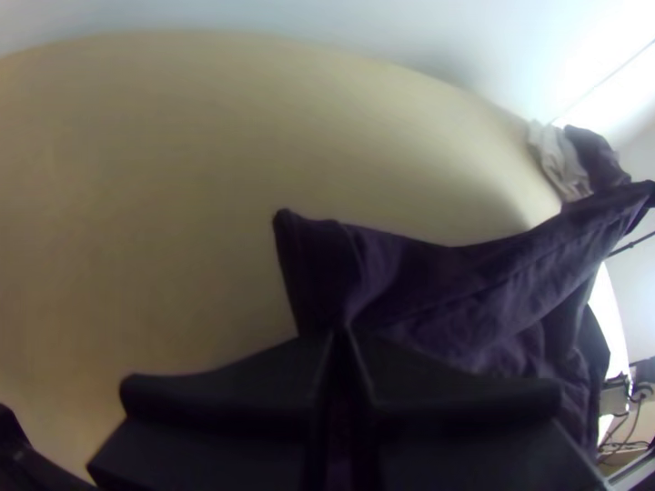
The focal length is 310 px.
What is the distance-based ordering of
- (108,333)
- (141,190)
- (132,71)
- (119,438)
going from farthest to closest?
(132,71)
(141,190)
(108,333)
(119,438)

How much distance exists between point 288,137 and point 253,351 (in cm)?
19.4

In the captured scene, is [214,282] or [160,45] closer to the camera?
[214,282]

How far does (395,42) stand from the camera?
20.21 inches

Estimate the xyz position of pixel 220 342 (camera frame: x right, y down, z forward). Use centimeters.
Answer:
(-7.2, 6.4, 19.4)

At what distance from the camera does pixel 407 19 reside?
18.14 inches

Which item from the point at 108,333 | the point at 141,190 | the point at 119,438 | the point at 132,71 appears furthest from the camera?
the point at 132,71

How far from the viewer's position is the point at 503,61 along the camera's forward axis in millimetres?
593

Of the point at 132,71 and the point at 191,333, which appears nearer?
the point at 191,333

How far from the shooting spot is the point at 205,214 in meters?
0.223

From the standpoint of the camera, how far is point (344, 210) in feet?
0.913

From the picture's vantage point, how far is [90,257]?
0.571 ft

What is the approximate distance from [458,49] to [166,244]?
68.0cm

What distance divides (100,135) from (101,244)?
10.3 cm

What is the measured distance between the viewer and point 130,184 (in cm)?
20.5

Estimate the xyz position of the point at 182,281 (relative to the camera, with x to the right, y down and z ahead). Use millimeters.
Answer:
(-100, 24, 198)

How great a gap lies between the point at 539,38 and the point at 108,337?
0.936 meters

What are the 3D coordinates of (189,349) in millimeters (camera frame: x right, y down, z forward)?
(-91, 67, 183)

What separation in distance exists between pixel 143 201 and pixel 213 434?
0.215 m

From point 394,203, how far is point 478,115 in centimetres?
34.9

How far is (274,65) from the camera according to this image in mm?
320

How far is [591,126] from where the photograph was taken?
937 millimetres

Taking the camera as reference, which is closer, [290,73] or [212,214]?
[212,214]
